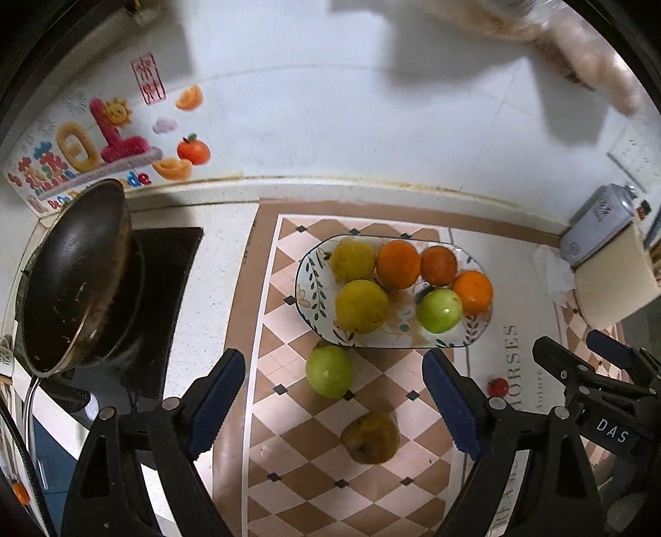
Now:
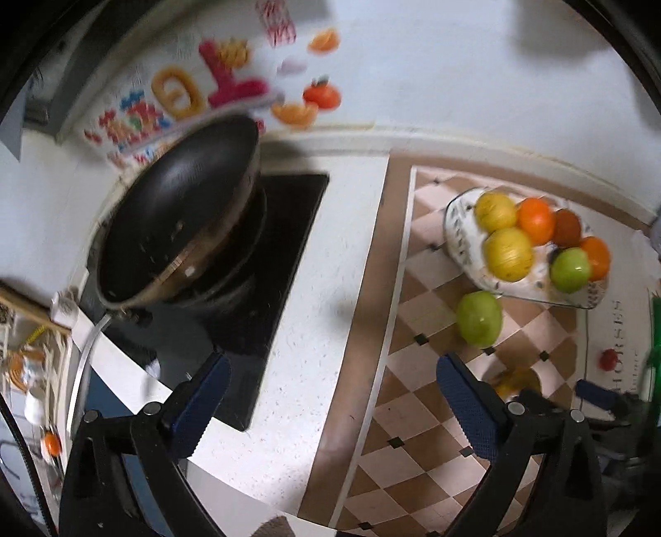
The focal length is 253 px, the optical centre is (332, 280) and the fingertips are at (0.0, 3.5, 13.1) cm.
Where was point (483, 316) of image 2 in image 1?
[328, 371]
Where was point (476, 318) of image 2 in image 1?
[321, 373]
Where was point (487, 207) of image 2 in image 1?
[339, 259]
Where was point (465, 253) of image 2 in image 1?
[318, 306]
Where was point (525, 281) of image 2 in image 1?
[385, 328]
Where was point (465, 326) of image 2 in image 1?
[313, 381]
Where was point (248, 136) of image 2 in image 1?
[118, 210]
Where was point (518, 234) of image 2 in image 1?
[368, 287]
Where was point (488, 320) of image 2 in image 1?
[334, 374]
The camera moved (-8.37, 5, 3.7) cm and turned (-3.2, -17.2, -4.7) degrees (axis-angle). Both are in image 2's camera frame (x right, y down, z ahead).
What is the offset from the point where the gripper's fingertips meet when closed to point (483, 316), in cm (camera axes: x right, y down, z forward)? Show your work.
Same point in image 1: (328, 371)
Lens distortion: too large to triangulate
Depth by eye ≈ 21.1 cm
Right of the camera ≈ 14.5 cm
Down from the camera ≈ 3.4 cm
Offset = (right, down, depth) − fingertips = (14.5, 3.4, 21.1) − (0.0, 3.5, 13.1) = (14.5, -0.1, 8.0) cm
Would the fingertips close on that exact spot? no
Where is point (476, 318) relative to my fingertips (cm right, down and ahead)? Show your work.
Same point in image 1: (321, 373)
Lens distortion: too large to triangulate
Depth by eye ≈ 21.3 cm
Right of the camera ≈ 13.8 cm
Down from the camera ≈ 3.6 cm
Offset = (right, down, depth) − fingertips = (13.8, 3.6, 21.3) − (0.0, 3.5, 13.1) = (13.8, 0.1, 8.2) cm
Would the fingertips close on that exact spot? no
